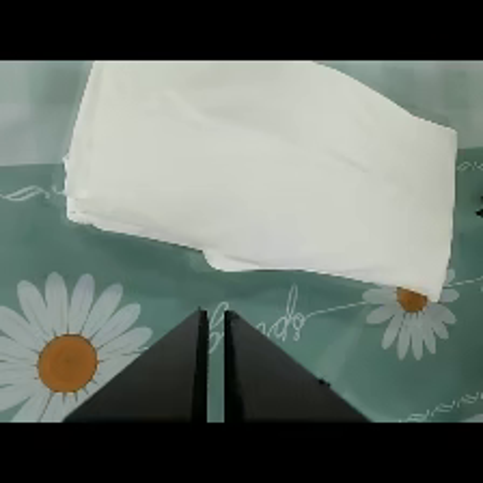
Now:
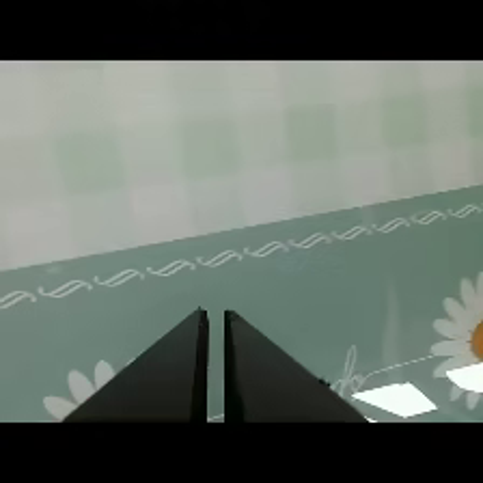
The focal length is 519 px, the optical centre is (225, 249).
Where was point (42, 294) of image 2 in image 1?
out of view
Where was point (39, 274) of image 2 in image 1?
out of view
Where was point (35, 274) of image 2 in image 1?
out of view
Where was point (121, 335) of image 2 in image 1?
[75, 249]
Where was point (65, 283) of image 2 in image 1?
[22, 191]
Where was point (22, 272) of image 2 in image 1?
out of view
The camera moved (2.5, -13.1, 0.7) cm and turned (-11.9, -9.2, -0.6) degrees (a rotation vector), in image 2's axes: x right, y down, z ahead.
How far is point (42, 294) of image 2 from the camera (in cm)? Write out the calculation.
Same point in image 1: out of view, so can't triangulate
Estimated depth ~ 32.7 cm
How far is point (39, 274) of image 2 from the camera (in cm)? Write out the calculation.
Same point in image 1: out of view, so can't triangulate
Estimated depth ~ 32.6 cm
